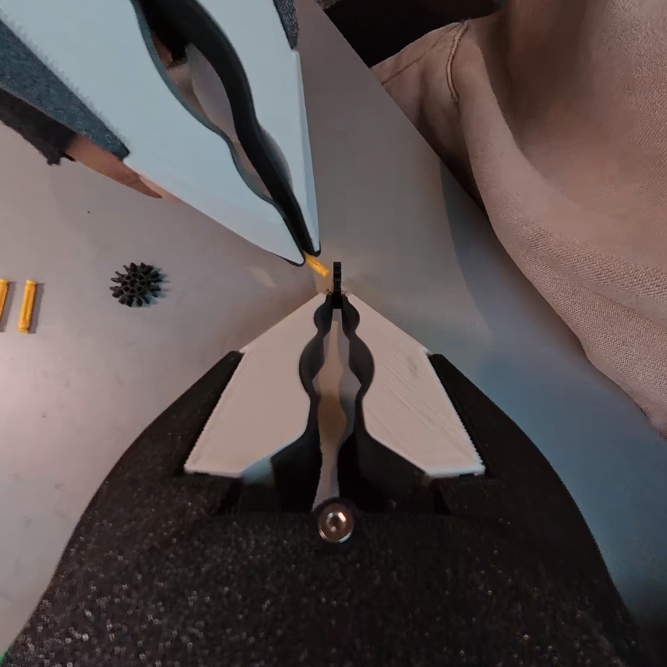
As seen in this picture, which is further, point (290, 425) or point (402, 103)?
point (402, 103)

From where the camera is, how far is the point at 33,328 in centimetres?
15.0

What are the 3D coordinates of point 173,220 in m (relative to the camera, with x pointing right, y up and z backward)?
(-0.086, 0.061, -0.167)

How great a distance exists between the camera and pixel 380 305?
16.3 centimetres

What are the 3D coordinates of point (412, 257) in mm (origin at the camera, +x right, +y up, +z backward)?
(44, 43, -171)

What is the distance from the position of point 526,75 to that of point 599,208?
0.281ft

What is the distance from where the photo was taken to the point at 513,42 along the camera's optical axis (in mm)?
154

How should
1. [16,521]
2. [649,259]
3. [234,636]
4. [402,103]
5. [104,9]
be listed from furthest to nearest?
[402,103] → [16,521] → [649,259] → [104,9] → [234,636]

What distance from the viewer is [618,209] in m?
0.11

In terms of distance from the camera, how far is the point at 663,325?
11.5 cm

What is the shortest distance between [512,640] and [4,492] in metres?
0.19

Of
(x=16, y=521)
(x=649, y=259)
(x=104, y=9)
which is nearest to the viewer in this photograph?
(x=104, y=9)

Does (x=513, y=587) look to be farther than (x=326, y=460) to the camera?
No

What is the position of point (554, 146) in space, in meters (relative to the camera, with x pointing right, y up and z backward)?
(0.097, 0.082, -0.131)

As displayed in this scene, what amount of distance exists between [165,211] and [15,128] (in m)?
0.08

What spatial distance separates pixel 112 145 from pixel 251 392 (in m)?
0.07

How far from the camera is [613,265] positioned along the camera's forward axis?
0.361 feet

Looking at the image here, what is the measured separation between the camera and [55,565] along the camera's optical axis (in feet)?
0.42

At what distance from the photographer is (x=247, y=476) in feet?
0.21

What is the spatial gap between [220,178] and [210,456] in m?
0.08

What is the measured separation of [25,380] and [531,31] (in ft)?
0.94

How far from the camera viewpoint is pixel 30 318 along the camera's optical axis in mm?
149

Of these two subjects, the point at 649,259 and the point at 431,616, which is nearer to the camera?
the point at 431,616
